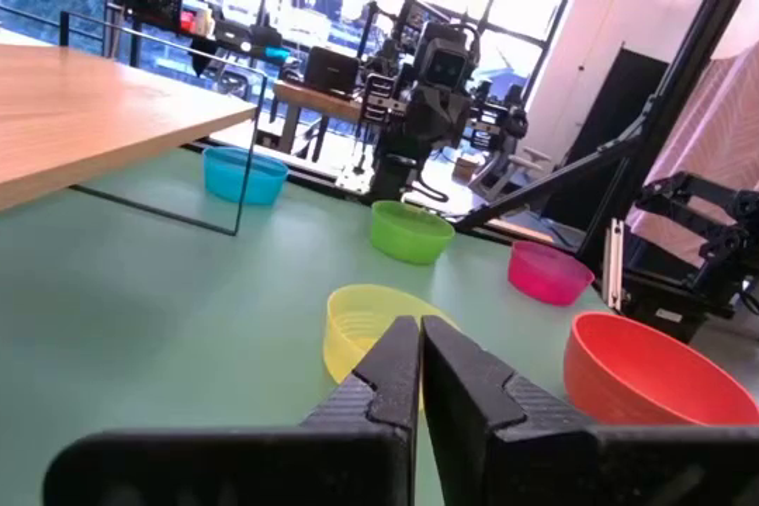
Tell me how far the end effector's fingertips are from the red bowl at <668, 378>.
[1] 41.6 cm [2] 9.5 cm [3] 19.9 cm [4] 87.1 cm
[1] 41.6 cm

